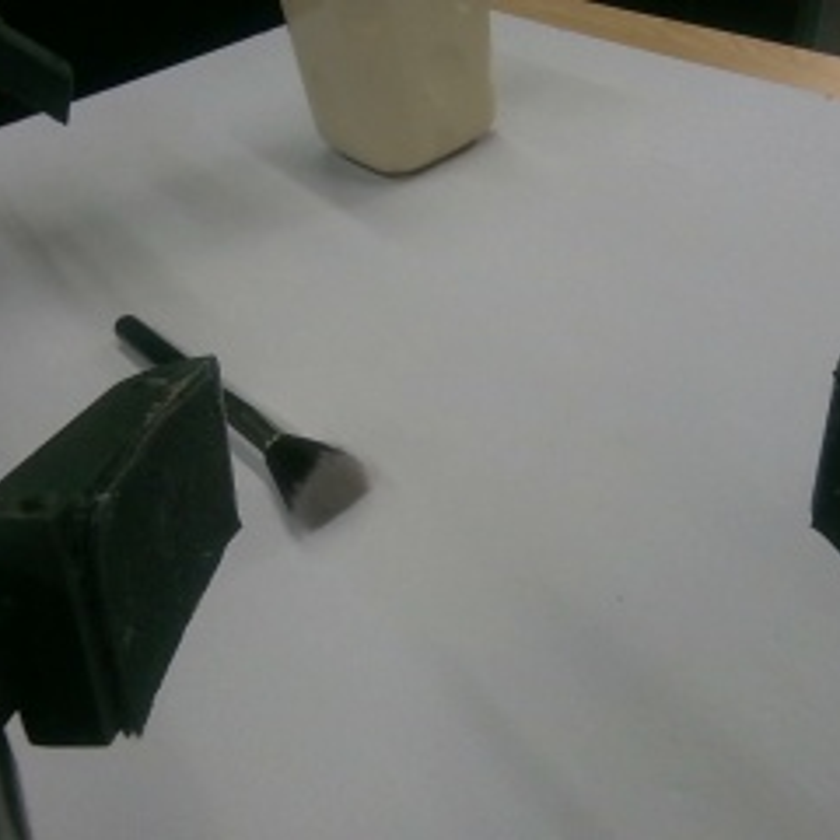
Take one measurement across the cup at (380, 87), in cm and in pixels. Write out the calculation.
Physical span: about 9.5 cm
Opposite edges: (306, 87), (491, 87)
Span in pixels = 491 - 306 = 185 px
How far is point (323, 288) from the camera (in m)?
0.331
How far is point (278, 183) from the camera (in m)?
0.408
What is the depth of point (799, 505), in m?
0.218
